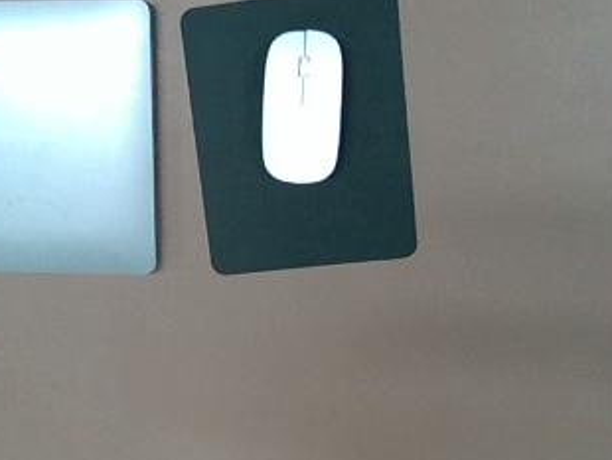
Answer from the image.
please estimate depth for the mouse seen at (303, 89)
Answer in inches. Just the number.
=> 22.6
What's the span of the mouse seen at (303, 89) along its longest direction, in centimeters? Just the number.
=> 11.5
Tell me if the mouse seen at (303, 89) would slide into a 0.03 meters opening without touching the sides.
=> no
